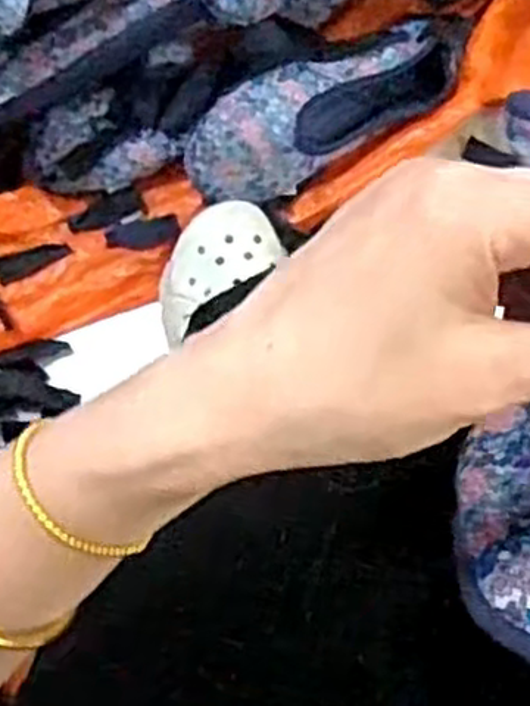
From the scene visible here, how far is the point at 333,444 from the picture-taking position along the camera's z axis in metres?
0.238

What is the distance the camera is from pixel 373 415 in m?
0.234

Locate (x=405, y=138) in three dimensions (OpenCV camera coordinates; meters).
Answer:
(0.117, -0.177, 0.836)

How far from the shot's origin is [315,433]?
235 millimetres

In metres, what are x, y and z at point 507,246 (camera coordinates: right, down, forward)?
(0.055, -0.024, 0.228)

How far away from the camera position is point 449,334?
23.0 centimetres

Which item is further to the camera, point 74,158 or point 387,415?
point 74,158

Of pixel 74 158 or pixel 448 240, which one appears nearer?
pixel 448 240

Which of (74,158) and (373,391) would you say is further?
(74,158)

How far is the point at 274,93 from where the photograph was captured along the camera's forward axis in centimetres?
81.3

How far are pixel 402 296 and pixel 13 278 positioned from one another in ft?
2.251

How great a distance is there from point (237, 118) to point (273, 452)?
60.6 centimetres

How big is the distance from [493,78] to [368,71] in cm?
12.0

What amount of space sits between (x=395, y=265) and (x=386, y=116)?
0.645m

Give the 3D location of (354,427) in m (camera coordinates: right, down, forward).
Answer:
(0.021, 0.018, 0.236)

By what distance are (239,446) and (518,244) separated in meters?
0.080

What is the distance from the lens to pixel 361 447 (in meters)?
0.240

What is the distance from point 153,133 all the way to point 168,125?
1.6 cm

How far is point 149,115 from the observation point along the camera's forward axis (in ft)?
2.883

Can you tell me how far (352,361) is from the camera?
0.753ft

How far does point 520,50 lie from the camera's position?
912 millimetres
